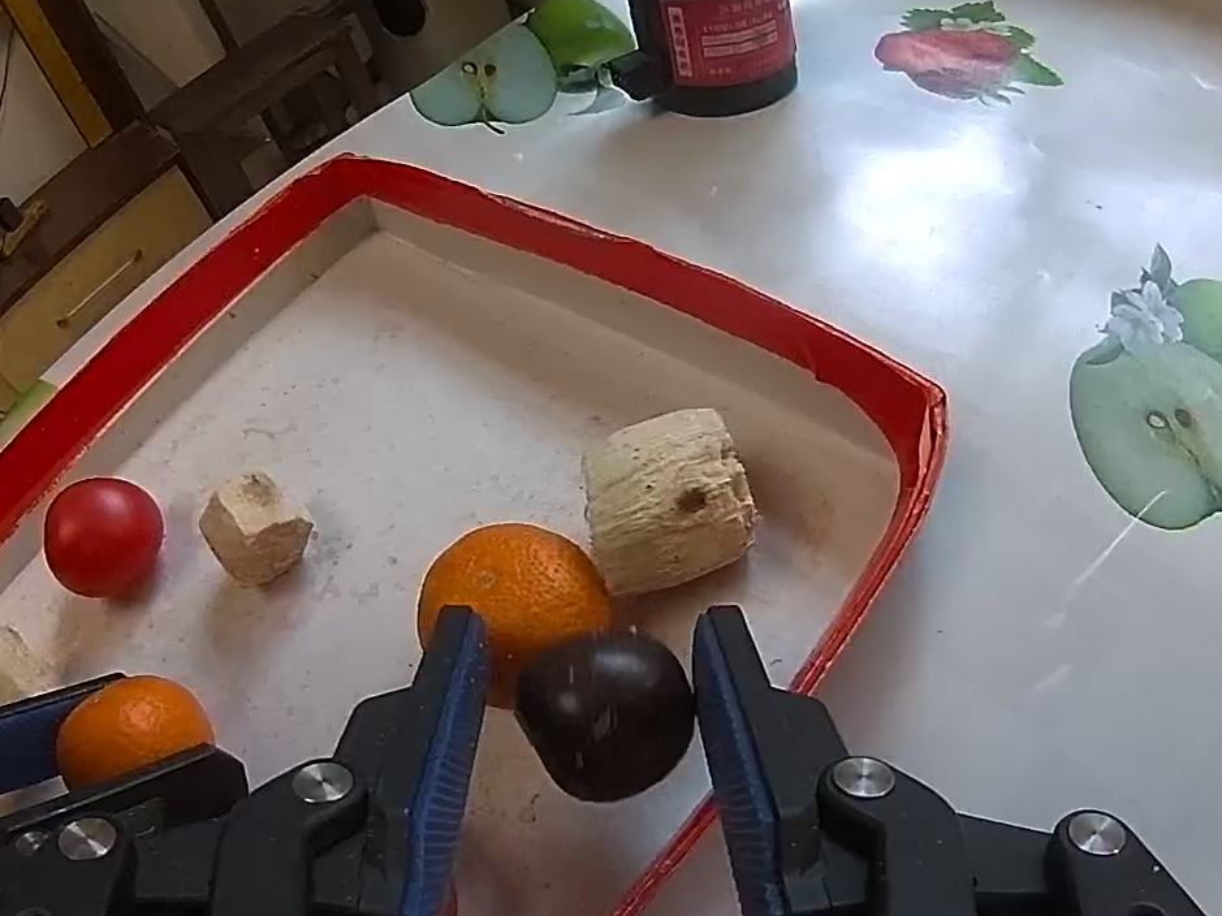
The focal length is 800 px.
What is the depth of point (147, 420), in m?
0.222
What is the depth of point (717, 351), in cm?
18.1
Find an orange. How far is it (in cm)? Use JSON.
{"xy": [132, 722], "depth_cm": 13.4}
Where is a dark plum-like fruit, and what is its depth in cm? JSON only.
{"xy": [601, 705], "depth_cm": 10.6}
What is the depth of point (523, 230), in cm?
20.3
